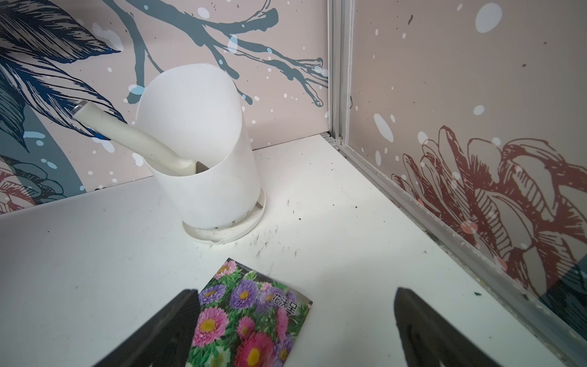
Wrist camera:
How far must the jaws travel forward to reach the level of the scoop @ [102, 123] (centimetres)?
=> Estimated 12.2 cm.
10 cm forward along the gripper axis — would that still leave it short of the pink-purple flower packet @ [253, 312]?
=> No
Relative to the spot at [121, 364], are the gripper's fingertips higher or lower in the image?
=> The gripper's fingertips are higher in the image.
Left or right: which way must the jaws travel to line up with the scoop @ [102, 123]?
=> Left.
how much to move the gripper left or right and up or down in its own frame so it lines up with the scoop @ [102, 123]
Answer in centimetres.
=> You'd move 17.2 cm to the left and 5.0 cm up.
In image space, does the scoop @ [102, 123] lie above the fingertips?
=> Yes.
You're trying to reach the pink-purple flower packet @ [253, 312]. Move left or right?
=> Going by the photo, left.
